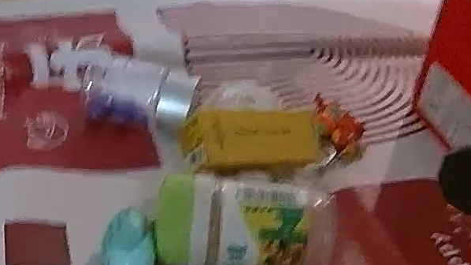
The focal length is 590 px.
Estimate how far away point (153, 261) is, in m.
0.272
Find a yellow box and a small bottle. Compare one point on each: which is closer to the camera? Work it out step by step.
Yellow box: pixel (216, 138), depth ≈ 30.5 cm
Small bottle: pixel (208, 220), depth ≈ 26.4 cm
Depths: 26.4 < 30.5
Closer to the camera: small bottle
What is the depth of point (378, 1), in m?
0.574
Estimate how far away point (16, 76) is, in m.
0.391
